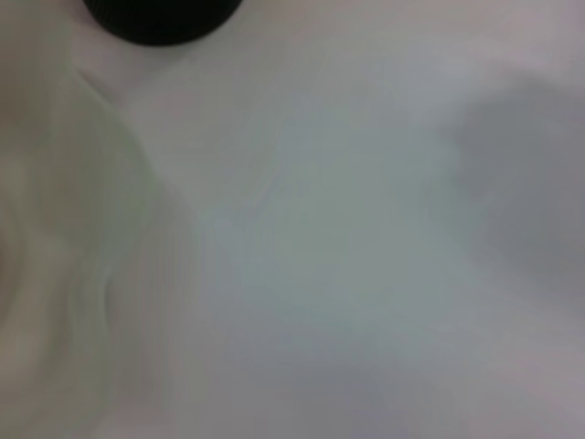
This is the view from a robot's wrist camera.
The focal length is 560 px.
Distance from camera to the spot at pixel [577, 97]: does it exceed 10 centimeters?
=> Yes.
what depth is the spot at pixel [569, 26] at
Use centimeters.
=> 25.4 centimeters.
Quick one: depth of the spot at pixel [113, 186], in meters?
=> 0.235 meters.
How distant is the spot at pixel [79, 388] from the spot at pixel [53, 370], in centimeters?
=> 1.2 centimeters.
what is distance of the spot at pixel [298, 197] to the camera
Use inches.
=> 9.2 inches.
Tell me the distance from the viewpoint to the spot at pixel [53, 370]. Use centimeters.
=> 21.4 centimeters.
